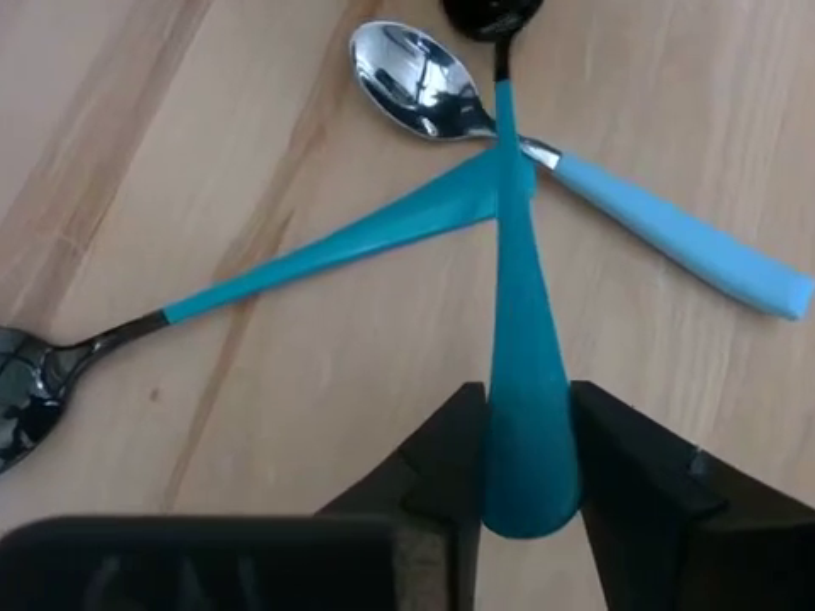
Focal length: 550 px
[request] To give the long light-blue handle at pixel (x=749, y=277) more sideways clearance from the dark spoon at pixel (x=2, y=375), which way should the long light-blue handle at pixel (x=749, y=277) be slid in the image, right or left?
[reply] Right.
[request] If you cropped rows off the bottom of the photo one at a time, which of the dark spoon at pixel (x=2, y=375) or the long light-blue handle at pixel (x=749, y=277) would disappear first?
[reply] The dark spoon.
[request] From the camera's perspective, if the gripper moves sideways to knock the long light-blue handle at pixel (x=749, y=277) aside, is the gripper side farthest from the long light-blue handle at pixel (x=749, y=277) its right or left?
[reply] Left.
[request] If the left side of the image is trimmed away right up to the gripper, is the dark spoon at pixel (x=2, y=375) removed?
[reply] Yes.
